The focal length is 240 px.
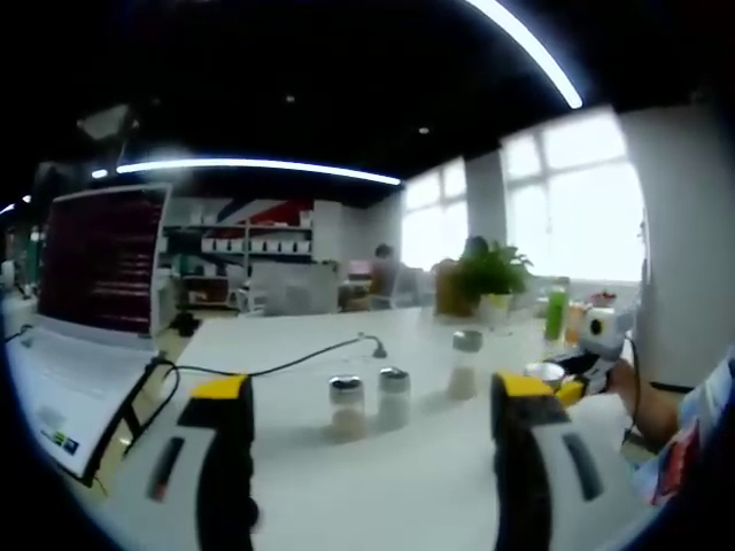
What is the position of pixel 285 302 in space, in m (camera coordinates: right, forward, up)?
(-0.583, 1.502, -0.193)

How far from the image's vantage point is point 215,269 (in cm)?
411.8

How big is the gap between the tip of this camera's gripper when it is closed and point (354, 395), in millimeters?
187

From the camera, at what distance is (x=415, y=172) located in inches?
159.45

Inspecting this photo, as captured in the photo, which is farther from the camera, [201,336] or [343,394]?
[201,336]

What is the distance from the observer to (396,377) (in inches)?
12.35

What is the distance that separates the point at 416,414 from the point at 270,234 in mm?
5007

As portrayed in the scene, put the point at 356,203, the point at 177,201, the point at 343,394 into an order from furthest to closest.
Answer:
the point at 356,203 > the point at 177,201 > the point at 343,394

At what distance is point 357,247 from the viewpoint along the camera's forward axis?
5.51 metres

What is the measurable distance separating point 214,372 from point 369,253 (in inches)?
203.58

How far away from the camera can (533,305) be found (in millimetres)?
1079

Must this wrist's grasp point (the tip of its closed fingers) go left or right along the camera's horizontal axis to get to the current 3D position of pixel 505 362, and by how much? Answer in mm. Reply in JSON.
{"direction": "right", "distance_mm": 347}

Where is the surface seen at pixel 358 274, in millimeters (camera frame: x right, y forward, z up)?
(-216, 3477, -25)

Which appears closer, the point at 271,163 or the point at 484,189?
the point at 484,189

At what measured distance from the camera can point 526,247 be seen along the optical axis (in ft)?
7.54

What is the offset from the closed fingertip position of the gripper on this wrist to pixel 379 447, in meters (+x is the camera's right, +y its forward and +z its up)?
(0.010, 0.135, -0.182)

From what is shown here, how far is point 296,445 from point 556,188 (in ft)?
9.37

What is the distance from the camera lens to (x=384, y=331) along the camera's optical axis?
89.6 centimetres

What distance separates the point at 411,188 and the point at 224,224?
150.78 inches

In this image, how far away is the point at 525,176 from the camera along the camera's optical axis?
2217mm

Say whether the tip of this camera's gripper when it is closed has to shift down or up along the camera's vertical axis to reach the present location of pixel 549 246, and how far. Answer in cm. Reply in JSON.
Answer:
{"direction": "up", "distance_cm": 33.6}

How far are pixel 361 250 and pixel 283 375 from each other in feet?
16.86

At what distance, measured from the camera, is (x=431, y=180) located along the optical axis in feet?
12.23

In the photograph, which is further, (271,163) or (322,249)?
(322,249)

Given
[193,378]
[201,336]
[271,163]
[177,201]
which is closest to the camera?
[193,378]

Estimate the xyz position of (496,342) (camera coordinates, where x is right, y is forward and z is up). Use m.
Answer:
(0.407, 0.698, -0.230)

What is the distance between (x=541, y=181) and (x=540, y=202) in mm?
242
